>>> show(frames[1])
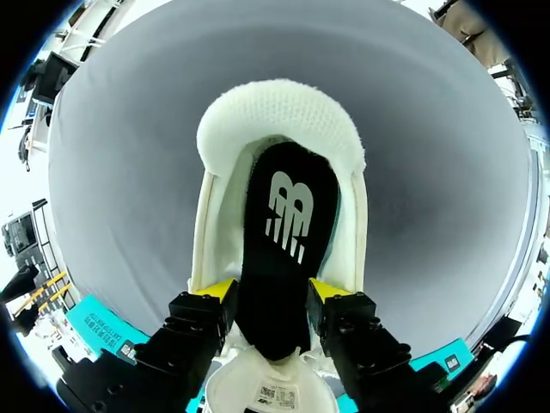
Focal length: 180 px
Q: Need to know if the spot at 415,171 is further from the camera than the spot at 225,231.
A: Yes.
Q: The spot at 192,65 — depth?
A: Approx. 5.1 inches.
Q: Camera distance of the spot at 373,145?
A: Approx. 5.3 inches.
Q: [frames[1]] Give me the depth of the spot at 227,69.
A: Approx. 5.1 inches.
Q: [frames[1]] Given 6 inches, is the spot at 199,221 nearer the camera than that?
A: Yes.
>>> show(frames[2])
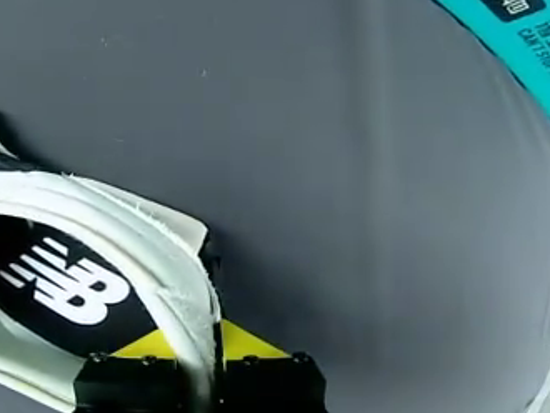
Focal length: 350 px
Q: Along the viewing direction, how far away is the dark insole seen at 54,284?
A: Approx. 5.0 inches.
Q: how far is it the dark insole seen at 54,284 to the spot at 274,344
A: Approx. 6.2 inches.
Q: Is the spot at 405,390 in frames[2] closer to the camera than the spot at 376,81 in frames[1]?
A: No.
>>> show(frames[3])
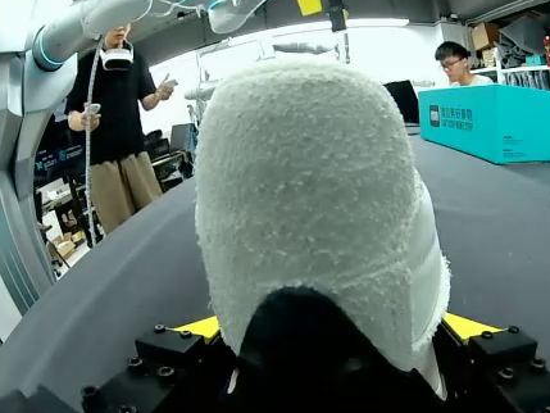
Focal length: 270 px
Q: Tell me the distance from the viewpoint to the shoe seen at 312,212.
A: Approx. 2.3 inches.
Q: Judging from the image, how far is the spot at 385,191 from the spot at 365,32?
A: Approx. 200.0 inches.
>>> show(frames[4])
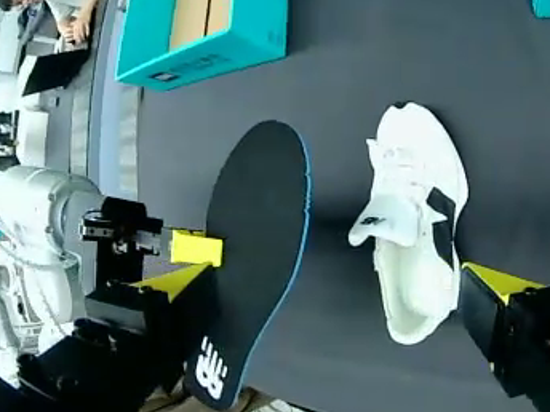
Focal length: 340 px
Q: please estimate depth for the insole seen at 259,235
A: Approx. 9.8 inches.
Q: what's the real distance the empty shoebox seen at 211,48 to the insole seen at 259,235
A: Approx. 14.4 inches.
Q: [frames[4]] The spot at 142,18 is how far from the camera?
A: Approx. 25.6 inches.
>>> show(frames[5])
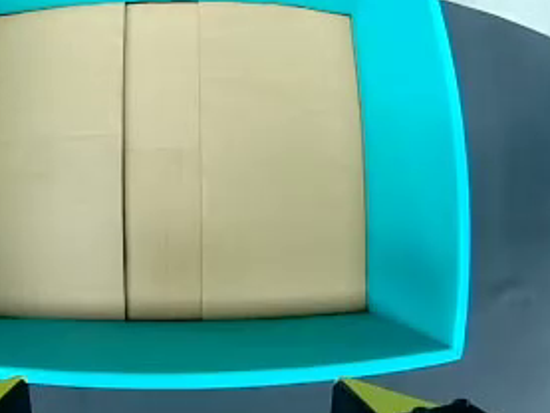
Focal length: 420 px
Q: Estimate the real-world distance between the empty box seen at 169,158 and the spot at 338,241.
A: Approx. 6.3 inches.
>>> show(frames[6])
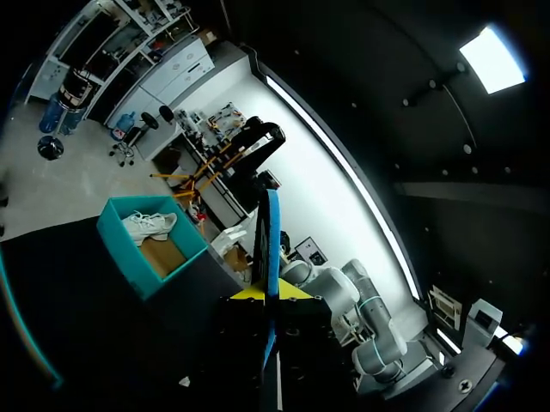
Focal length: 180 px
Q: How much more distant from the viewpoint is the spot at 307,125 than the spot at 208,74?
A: Approx. 30.2 inches.
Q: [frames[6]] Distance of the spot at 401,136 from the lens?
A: Approx. 80.3 inches.
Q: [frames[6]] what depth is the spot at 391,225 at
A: Approx. 111.1 inches.
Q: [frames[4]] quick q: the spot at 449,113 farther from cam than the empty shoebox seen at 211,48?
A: No.
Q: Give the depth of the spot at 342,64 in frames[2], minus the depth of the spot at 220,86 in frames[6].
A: -101.7 inches.
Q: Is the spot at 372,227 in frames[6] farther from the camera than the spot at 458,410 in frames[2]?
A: Yes.
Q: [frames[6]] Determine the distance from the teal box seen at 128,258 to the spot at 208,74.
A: Approx. 128.1 inches.
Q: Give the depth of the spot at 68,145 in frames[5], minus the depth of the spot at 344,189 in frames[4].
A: -6.7 inches.
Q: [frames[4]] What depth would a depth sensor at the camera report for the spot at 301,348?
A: Approx. 22.5 inches.
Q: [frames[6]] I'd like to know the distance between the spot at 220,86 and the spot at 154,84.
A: Approx. 57.1 inches.
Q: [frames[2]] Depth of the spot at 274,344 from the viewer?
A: Approx. 9.3 inches.
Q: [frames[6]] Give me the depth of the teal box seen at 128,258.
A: Approx. 15.0 inches.
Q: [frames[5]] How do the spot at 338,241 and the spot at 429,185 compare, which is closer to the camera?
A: The spot at 429,185.
